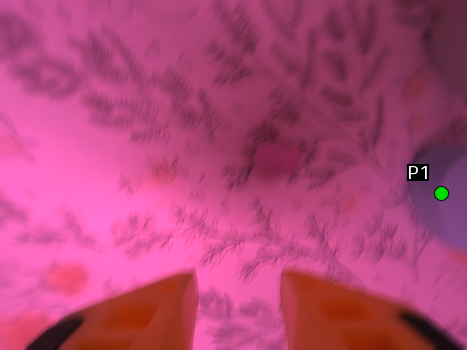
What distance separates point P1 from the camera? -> 13.6 cm.
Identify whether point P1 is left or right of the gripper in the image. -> Right.
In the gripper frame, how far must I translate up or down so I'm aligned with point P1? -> Up 0.6 cm.
